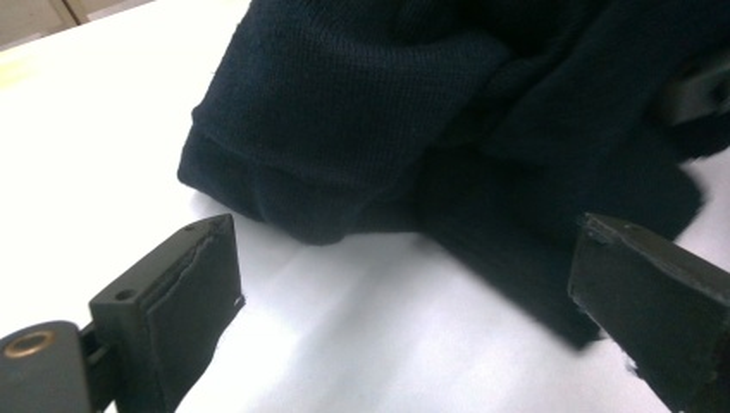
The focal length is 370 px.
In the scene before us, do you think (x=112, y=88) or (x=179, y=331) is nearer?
(x=179, y=331)

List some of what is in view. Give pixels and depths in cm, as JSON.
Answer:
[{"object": "garment", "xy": [362, 129], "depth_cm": 11.5}]

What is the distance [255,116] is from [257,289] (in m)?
0.069

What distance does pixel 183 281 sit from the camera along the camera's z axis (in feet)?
0.231

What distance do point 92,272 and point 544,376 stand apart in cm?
17.9

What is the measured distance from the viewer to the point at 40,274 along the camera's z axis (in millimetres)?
152

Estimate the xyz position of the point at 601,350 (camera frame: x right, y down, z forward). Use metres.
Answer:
(0.086, 0.052, 0.133)

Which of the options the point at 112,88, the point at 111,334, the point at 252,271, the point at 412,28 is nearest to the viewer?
the point at 111,334

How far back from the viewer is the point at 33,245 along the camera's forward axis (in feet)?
0.525

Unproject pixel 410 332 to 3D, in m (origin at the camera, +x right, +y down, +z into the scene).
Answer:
(0.017, 0.047, 0.137)

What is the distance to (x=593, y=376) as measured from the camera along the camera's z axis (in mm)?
128

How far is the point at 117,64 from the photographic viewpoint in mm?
245

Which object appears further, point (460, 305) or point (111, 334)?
point (460, 305)

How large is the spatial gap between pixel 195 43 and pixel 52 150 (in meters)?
0.116

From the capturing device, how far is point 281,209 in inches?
5.22

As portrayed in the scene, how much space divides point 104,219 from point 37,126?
0.091m

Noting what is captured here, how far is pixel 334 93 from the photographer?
0.110m

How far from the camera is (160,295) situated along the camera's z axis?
0.065 meters
